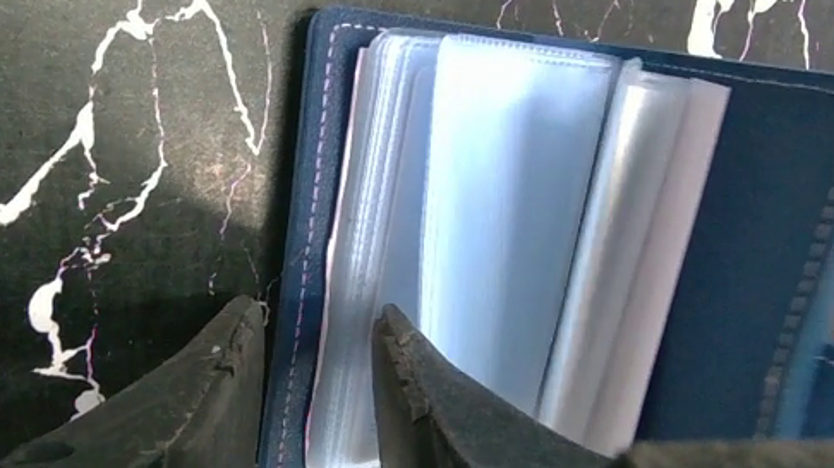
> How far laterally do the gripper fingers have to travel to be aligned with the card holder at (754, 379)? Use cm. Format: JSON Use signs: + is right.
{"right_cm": 7.3}
